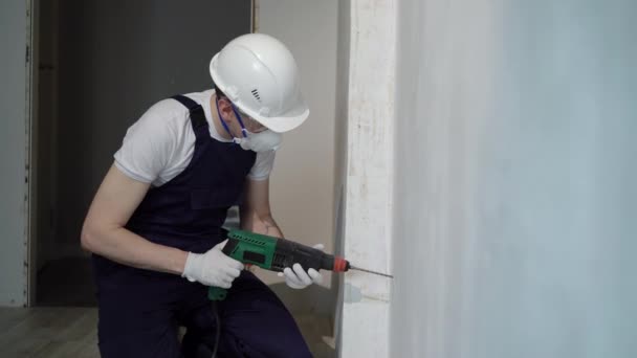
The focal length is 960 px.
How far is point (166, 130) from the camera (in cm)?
246.0
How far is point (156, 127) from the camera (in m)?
2.447
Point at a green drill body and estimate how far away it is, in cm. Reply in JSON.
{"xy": [275, 255], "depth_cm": 249.5}
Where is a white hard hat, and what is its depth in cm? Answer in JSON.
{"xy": [261, 81], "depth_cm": 244.5}
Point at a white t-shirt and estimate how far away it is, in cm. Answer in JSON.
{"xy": [171, 142], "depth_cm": 247.8}
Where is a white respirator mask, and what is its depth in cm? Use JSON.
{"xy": [251, 137], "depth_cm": 253.5}
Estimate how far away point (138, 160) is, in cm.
242.6
